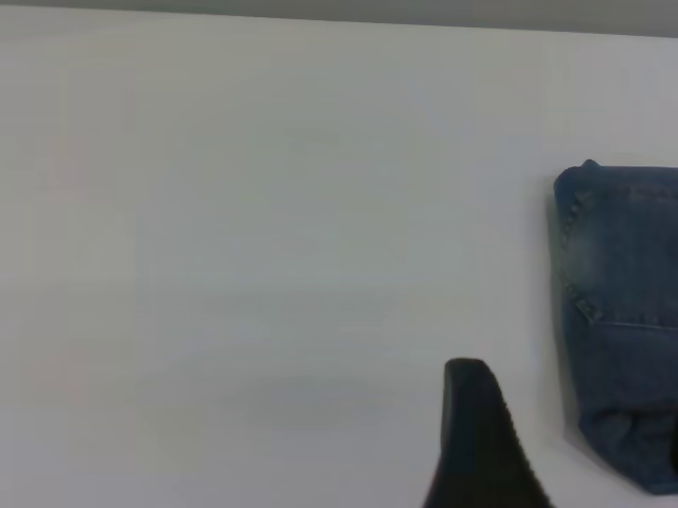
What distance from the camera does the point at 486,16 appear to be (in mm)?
760

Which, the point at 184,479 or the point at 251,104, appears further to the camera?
the point at 251,104

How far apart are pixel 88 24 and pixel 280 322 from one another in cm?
39.5

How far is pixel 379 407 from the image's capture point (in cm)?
45.0

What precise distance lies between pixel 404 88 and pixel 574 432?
14.25 inches

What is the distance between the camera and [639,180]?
566mm

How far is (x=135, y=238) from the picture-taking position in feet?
1.69

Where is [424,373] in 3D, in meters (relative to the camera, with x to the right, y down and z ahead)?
(0.056, 0.080, 0.468)

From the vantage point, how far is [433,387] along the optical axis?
0.46 m

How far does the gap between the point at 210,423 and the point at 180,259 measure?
0.14m

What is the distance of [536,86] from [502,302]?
0.884 ft

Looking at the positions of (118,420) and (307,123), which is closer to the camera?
(118,420)

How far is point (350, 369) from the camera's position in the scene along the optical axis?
0.47 meters

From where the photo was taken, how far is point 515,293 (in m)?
0.51

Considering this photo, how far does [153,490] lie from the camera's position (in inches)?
16.04

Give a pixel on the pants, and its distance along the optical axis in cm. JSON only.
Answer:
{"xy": [625, 319], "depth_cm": 49.0}

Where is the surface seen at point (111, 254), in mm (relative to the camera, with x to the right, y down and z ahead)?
(-181, -6, 506)
